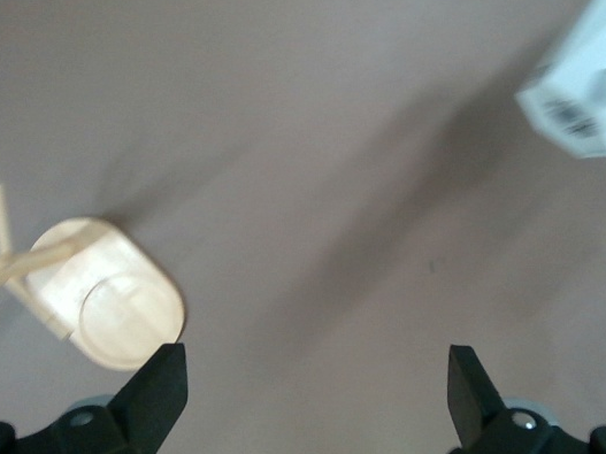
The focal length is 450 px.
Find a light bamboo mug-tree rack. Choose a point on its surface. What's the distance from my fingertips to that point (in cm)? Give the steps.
Where the fingertips would meet: at (317, 372), depth ~ 16.4 cm
Light bamboo mug-tree rack: at (86, 282), depth ~ 57.3 cm
Ahead = object depth - fingertip depth = 57.3 - 16.4 = 40.9 cm
Right of the fingertips ~ -32.4 cm
Down from the fingertips ~ 3.9 cm
Total distance = sqrt(ahead**2 + right**2 + down**2) = sqrt(40.9**2 + (-32.4)**2 + 3.9**2) = 52.3 cm
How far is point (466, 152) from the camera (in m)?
0.663
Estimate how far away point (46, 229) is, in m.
0.573
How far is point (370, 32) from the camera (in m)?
0.634
